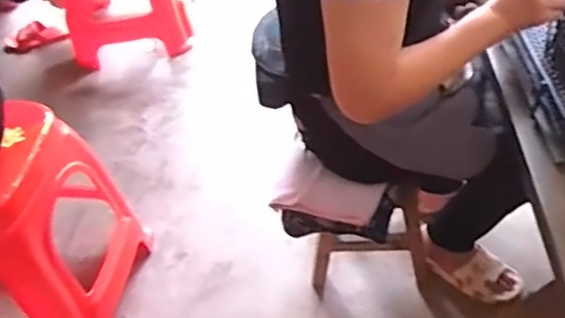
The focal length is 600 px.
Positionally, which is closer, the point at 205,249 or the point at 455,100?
the point at 455,100

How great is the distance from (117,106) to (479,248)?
1289mm

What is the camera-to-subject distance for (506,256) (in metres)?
1.352

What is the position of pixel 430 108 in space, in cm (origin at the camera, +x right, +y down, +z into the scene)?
(24.4, -8.3, 98.2)

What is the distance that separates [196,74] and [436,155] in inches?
47.52

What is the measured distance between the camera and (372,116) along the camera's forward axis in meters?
0.822

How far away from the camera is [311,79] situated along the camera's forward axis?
3.208ft

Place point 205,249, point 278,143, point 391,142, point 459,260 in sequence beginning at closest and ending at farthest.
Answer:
point 391,142
point 459,260
point 205,249
point 278,143

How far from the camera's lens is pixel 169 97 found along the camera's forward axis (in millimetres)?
1967

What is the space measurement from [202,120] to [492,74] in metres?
1.046

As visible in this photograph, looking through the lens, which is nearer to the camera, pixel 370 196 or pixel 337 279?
pixel 370 196

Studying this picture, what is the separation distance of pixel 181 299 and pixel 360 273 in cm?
42.2

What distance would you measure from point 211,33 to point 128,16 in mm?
369

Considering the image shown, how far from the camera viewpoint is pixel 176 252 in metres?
1.519

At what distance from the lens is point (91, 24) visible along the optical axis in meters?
2.264

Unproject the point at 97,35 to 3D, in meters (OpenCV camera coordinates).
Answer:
(-0.667, -0.446, 2.200)

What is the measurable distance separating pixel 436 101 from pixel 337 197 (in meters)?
0.249

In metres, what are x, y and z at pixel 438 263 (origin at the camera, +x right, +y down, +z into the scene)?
(0.351, 0.234, 1.340)

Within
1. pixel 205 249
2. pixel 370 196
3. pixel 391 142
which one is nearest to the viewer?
pixel 391 142

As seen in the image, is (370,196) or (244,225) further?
(244,225)

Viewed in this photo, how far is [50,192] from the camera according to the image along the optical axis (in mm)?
1143

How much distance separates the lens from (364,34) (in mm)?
778

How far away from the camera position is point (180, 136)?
1.863m
